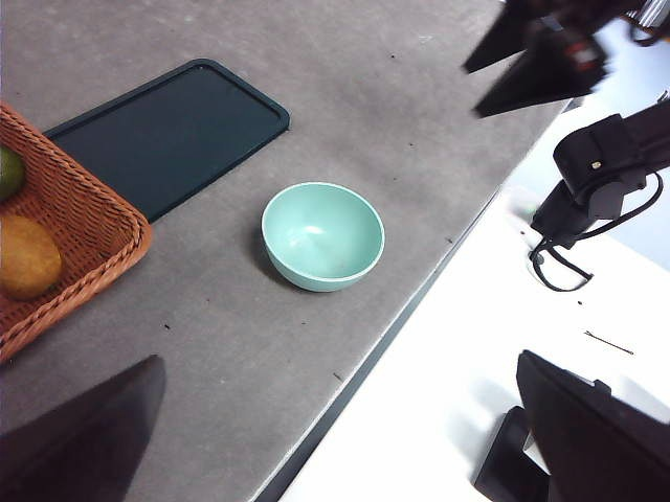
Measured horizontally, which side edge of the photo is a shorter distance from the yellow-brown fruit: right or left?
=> Left
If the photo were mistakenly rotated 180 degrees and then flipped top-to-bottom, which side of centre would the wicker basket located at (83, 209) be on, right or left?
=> Right
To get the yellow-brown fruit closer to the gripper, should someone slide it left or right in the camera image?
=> Right
